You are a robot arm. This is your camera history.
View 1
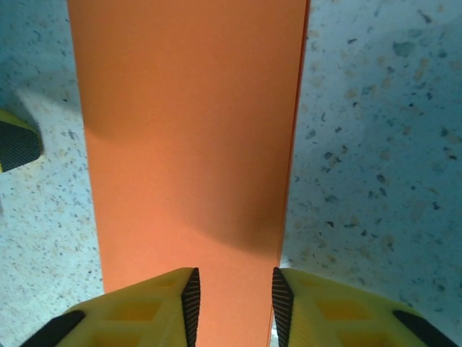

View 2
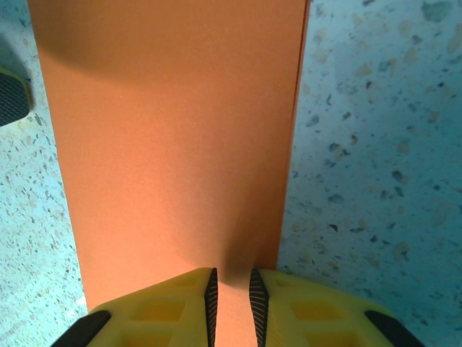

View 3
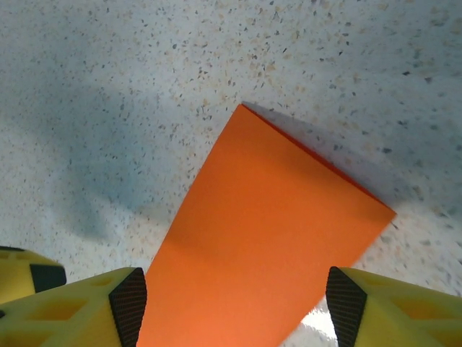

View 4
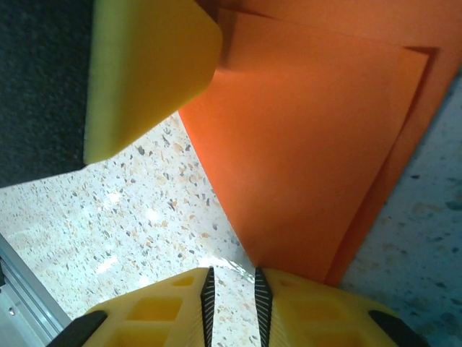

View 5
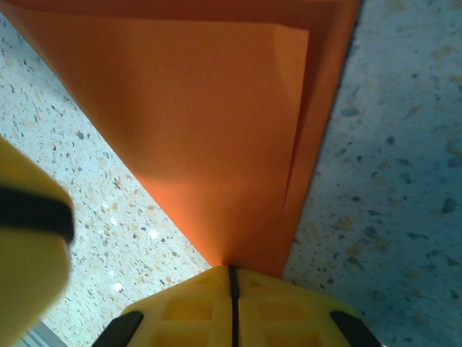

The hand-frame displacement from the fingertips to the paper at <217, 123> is 0.005 metres left, 0.053 metres up and 0.001 metres forward.
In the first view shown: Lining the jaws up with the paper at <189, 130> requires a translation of 0.017 metres left and 0.042 metres up.
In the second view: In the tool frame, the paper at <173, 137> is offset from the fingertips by 0.020 metres left, 0.044 metres up and 0.016 metres forward.
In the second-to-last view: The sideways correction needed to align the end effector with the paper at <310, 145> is 0.018 metres right.
